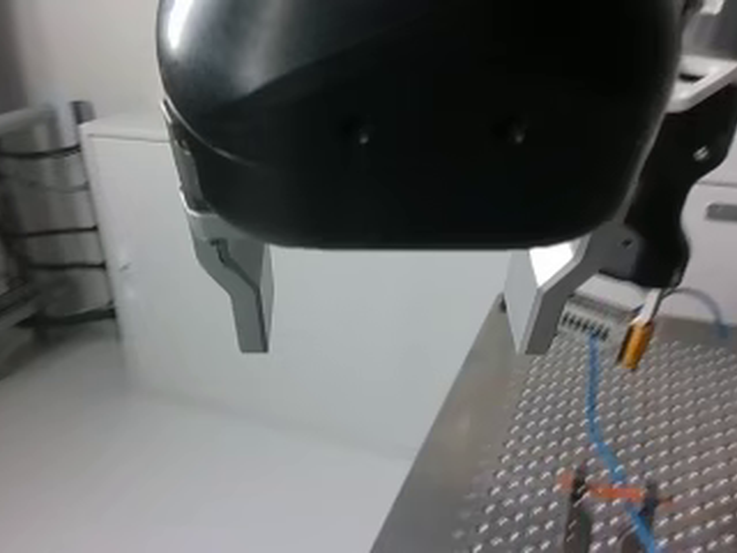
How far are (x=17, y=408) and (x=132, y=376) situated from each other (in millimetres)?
298

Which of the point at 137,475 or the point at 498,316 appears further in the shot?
the point at 137,475

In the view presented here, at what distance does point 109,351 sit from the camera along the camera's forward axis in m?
2.032

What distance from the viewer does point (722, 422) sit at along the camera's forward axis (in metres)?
0.582

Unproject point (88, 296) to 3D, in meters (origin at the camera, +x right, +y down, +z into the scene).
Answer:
(-0.827, 0.058, 2.038)

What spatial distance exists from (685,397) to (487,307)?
0.733 m

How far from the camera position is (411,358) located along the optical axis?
145.9 centimetres

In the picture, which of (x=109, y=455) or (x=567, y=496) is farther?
(x=109, y=455)

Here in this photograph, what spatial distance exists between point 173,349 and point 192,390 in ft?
0.400

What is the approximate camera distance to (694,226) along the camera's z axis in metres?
1.133

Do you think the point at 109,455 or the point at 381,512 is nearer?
the point at 381,512

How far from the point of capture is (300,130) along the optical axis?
8.2cm

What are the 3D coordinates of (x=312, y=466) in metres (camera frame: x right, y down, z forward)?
(-0.128, 0.430, 1.571)

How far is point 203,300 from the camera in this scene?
5.290ft

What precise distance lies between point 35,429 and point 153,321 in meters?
0.393

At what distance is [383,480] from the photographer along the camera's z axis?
5.028 ft

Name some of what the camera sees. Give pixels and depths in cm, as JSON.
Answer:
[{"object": "orange clip", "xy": [606, 494], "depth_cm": 50.4}]

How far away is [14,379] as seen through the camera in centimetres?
189.5
